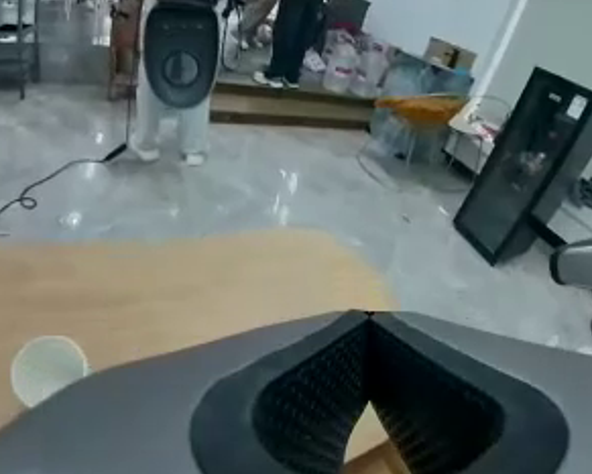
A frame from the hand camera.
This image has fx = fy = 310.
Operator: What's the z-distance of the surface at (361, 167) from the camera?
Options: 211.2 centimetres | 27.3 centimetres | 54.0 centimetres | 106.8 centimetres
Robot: 211.2 centimetres
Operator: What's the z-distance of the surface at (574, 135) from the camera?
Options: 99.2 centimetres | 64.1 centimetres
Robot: 99.2 centimetres
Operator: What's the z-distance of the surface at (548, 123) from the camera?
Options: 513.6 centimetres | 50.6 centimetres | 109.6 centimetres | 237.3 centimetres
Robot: 109.6 centimetres
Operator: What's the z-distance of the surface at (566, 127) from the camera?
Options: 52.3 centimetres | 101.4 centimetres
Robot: 101.4 centimetres
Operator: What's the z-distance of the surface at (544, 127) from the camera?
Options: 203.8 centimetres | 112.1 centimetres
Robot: 112.1 centimetres
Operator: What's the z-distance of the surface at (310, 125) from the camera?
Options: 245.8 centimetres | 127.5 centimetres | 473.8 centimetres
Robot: 245.8 centimetres
